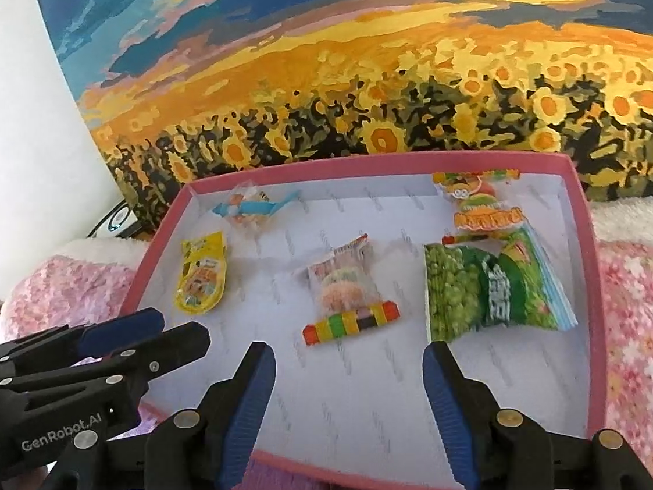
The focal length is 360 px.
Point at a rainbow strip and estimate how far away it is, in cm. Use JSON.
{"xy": [351, 322], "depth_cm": 18.1}
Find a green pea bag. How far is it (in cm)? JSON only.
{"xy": [506, 283], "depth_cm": 13.8}
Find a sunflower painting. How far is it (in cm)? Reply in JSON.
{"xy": [235, 17], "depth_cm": 17.6}
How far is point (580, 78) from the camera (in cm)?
15.1
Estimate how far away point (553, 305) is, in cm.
13.2
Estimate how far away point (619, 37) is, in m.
0.125
